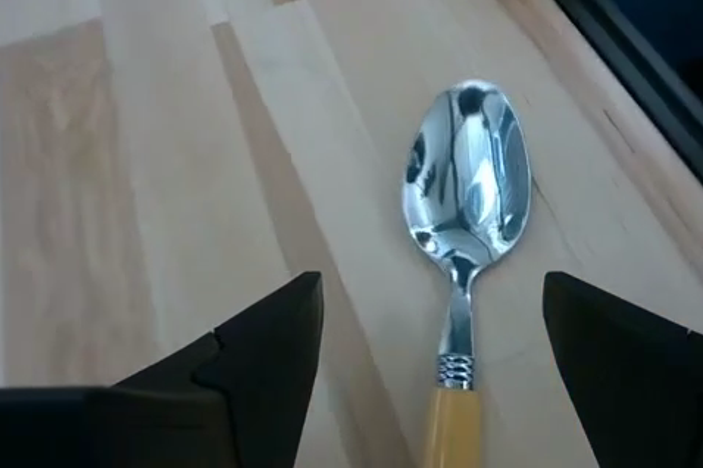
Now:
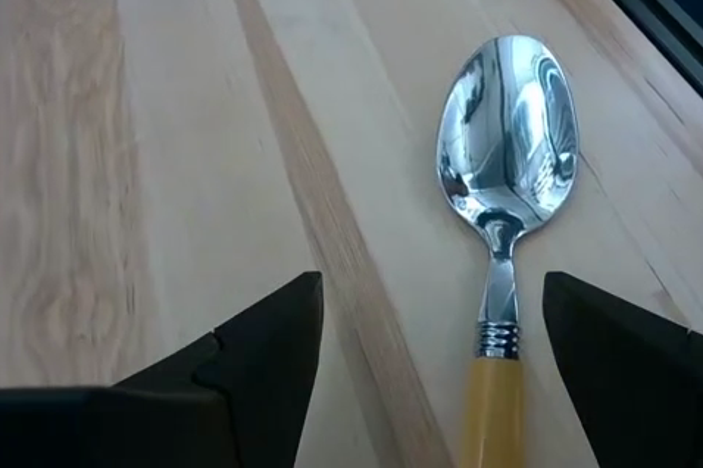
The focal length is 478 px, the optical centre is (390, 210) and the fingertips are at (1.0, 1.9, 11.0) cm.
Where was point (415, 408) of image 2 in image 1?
[386, 431]
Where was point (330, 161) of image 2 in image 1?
[307, 201]
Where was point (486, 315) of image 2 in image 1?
[446, 348]
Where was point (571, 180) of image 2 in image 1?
[524, 219]
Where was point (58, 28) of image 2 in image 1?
[54, 82]
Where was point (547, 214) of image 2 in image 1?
[501, 252]
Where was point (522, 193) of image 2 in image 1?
[478, 234]
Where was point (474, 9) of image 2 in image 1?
[442, 43]
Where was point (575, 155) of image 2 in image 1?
[529, 196]
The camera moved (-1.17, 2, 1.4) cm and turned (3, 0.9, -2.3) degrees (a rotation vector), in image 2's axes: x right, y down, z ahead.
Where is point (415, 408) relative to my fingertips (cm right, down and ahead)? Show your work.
Same point in image 1: (386, 431)
Lens distortion: small
With the camera's turn undone = (386, 431) rotated by (-3, -0.9, 2.3) degrees = (369, 462)
Disparity in y = 462 - 408 = 54 px
Pixels from centre = 462 - 210 = 252 px
Depth = (focal length * move down - pixels from centre * move ahead) / disparity = (478 * 2 - 252 * 1.4) / 54 = (956 - 352.8) / 54 = 603.2 / 54 = 11.2 cm
Right of the camera = (x - centre x) * depth / focal length = (415 - 390) * 11.2 / 478 = 0.6 cm
Down from the camera = (y - centre y) * depth / focal length = (408 - 210) * 11.2 / 478 = 4.6 cm
Offset = (right, down, depth) - fingertips = (0.6, 4.6, 11.2) - (1.0, 1.9, 11.0) = (-0.4, 2.7, 0.2) cm
Would the fingertips close on that exact spot? no
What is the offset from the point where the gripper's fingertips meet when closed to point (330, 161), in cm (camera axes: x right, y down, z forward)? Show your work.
Same point in image 1: (307, 201)
Lens distortion: small
With the camera's turn undone = (307, 201) rotated by (-3, -0.9, 2.3) degrees = (299, 223)
Disparity in y = 223 - 161 = 62 px
Pixels from centre = 223 - 210 = 13 px
Depth = (focal length * move down - pixels from centre * move ahead) / disparity = (478 * 2 - 13 * 1.4) / 62 = (956 - 18.2) / 62 = 937.8 / 62 = 15.1 cm
Right of the camera = (x - centre x) * depth / focal length = (330 - 390) * 15.1 / 478 = -1.9 cm
Down from the camera = (y - centre y) * depth / focal length = (161 - 210) * 15.1 / 478 = -1.5 cm
Offset = (right, down, depth) - fingertips = (-1.9, -1.5, 15.1) - (1.0, 1.9, 11.0) = (-2.9, -3.4, 4.1) cm
Would the fingertips close on that exact spot? no
